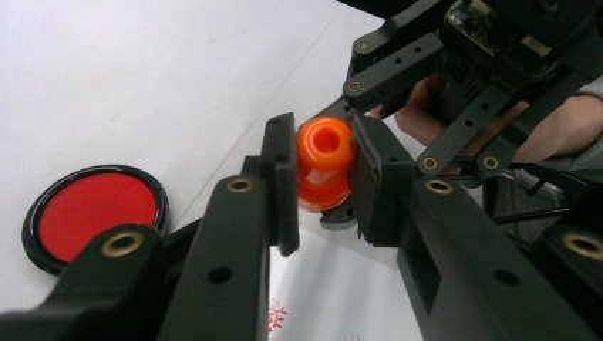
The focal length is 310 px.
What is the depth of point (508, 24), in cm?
12.5
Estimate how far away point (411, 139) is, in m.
0.28
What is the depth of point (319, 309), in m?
0.18
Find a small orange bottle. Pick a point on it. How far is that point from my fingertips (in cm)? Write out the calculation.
Where the fingertips would meet: at (315, 157), depth ≈ 10.8 cm
Small orange bottle: at (324, 152), depth ≈ 9.6 cm
Forward = object depth − fingertip depth = 9.6 − 10.8 = -1.2 cm
Right of the fingertips ≈ 0.3 cm
Down from the fingertips ≈ -0.1 cm
Total distance = √(forward² + right² + down²) = √((-1.2)² + 0.3² + (-0.1)²) = 1.2 cm
